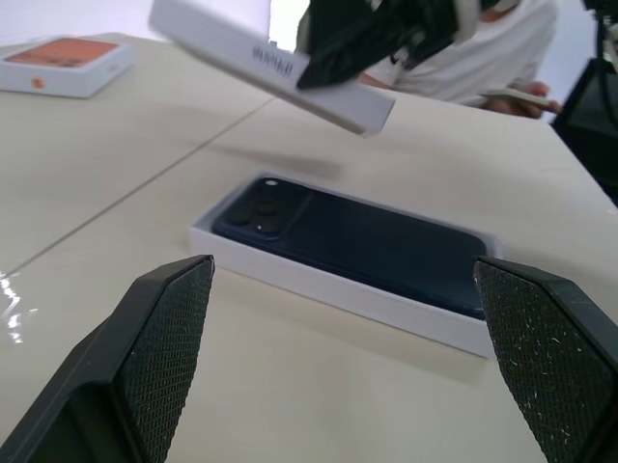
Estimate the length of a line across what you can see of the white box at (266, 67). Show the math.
Real size: about 2.8 cm
Edges: (258, 86), (276, 47)
Size in the image = sqrt((276 - 258)^2 + (86 - 47)^2) = 43 px
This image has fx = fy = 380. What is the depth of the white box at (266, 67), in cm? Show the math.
Distance from the camera = focal length * real size / size in the image = 380 * 2.8 / 43 = 24.7 cm
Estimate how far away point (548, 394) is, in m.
0.070
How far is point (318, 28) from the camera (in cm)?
23.9
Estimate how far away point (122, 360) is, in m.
0.057
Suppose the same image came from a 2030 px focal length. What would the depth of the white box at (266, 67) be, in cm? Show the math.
Distance from the camera = focal length * real size / size in the image = 2030 * 2.8 / 43 = 132.2 cm
